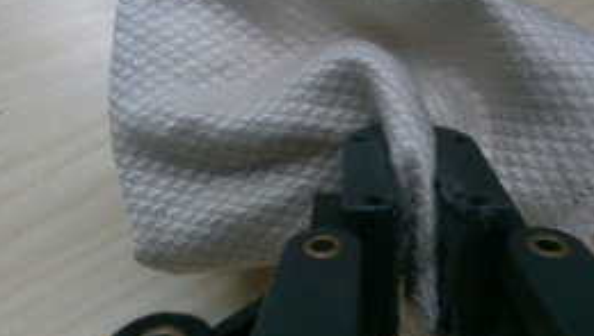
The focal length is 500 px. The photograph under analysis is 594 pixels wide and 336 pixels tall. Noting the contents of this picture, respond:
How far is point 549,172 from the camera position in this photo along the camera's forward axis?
3.71 inches

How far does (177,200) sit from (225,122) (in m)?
0.021

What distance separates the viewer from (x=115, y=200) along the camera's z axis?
0.544ft

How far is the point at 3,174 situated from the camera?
0.175 meters

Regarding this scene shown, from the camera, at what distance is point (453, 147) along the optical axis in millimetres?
93

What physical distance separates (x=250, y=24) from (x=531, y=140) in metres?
0.071

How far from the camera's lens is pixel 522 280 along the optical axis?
62mm

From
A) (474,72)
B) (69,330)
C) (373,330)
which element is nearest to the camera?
(373,330)

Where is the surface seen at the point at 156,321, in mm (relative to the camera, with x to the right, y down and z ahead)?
(-17, 19, 65)

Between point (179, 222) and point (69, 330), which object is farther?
point (69, 330)

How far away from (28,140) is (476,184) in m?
0.158

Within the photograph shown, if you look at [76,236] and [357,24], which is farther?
[76,236]

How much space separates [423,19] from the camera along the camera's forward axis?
108 millimetres

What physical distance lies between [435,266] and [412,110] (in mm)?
30

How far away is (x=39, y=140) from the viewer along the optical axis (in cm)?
18.1

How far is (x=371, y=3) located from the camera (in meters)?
0.109

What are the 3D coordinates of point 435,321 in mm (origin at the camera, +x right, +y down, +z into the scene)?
(24, 26, 84)
